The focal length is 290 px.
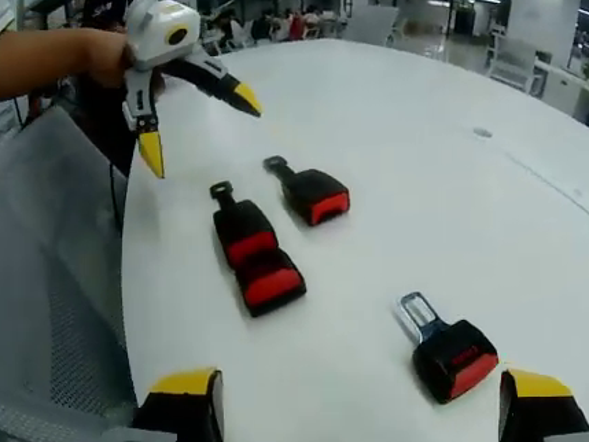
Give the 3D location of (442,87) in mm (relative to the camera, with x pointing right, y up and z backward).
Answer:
(412, 411, -715)

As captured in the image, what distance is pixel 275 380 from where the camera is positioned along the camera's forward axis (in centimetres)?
18.9

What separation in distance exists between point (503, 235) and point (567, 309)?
119 millimetres

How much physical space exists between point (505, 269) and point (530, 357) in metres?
0.102

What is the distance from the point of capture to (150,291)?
0.873 feet

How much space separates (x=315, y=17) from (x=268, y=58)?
3.182 metres

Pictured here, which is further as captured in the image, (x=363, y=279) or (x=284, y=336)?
(x=363, y=279)

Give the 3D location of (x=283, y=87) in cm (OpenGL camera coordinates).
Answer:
(-4.2, 36.1, -73.1)

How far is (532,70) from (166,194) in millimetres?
3493

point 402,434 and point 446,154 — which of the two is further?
point 446,154

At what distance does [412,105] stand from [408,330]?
0.545 m

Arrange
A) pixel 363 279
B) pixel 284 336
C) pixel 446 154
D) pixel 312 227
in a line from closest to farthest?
pixel 284 336 → pixel 363 279 → pixel 312 227 → pixel 446 154

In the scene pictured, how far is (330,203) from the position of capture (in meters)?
0.303

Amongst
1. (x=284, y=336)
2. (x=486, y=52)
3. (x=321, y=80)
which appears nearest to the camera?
(x=284, y=336)

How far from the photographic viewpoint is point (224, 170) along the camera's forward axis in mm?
424

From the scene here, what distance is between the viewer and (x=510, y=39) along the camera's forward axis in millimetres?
2171

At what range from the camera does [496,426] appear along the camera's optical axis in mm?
130

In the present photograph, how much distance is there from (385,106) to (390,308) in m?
0.485

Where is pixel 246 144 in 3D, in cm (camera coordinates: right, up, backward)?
(-8.4, 12.9, -47.9)

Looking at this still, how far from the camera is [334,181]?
1.035 feet

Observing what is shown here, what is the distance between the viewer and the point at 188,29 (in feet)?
0.806

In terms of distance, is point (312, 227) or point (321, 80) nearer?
point (312, 227)

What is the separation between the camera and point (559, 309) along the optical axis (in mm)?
188
